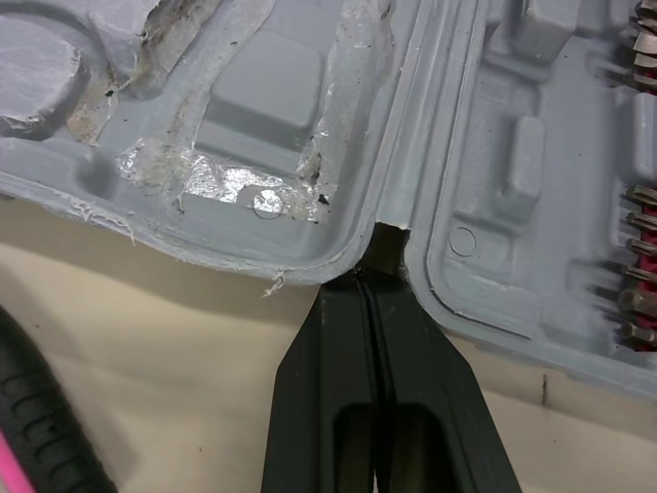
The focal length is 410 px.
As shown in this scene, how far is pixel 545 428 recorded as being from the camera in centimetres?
9.6

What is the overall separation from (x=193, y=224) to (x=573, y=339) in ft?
0.317

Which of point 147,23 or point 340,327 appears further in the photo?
point 147,23

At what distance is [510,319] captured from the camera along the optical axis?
0.281ft

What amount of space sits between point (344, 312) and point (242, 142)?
5.1 cm

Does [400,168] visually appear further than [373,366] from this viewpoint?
Yes

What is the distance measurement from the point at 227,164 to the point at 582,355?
0.091m

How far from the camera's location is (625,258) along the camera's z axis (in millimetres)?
108

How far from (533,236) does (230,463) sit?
3.65 inches

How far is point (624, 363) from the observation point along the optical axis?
0.088m

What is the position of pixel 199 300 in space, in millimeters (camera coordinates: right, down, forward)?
(-30, 13, 94)

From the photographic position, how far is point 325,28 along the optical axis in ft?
0.357

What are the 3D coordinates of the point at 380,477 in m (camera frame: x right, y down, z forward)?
(0.008, 0.037, 0.065)

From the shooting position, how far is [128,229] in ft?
0.261

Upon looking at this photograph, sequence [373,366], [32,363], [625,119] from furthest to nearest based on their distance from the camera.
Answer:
1. [625,119]
2. [32,363]
3. [373,366]

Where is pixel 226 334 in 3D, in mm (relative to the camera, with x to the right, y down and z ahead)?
(-23, 20, 93)

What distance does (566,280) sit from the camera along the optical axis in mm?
105

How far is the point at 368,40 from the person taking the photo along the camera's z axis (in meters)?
0.107

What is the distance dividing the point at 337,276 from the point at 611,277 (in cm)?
7.7

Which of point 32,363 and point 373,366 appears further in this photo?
point 32,363

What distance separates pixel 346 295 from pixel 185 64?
0.072m

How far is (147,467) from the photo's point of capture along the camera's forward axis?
8.5cm

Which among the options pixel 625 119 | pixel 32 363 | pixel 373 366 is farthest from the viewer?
pixel 625 119
